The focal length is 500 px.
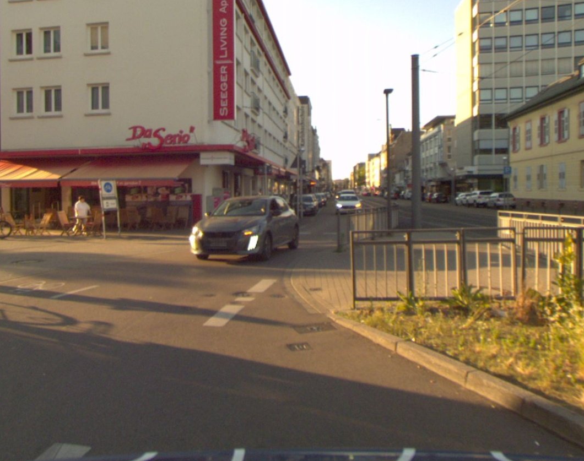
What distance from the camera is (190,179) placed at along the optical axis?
22.1m

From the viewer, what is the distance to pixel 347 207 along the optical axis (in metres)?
36.1

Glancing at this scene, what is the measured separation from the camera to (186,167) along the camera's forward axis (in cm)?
2023

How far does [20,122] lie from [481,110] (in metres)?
57.3

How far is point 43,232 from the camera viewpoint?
20.6 meters

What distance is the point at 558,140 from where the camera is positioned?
4206 cm

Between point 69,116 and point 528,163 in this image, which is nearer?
point 69,116

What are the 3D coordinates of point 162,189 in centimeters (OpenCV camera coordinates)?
(-589, -183, 2177)

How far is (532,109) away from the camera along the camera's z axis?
155ft

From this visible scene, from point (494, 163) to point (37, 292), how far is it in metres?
65.5

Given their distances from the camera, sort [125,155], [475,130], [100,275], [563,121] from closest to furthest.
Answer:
1. [100,275]
2. [125,155]
3. [563,121]
4. [475,130]

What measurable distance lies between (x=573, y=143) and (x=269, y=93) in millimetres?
23590

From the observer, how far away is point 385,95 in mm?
15682

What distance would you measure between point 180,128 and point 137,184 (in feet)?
14.1

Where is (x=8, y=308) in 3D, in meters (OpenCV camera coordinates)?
(-4.26, 1.17, 7.16)

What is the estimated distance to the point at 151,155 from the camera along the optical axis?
21828 mm

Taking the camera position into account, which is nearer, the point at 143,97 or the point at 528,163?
the point at 143,97

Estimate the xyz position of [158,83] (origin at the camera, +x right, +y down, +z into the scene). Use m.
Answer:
(-6.12, -6.64, 21.84)

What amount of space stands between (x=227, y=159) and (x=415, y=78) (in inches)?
310

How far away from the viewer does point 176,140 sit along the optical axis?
20220 millimetres

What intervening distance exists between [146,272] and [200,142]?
1266 centimetres

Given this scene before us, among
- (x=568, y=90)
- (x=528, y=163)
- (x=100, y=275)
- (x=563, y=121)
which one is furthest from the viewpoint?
(x=528, y=163)

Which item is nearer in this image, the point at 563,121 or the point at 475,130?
the point at 563,121
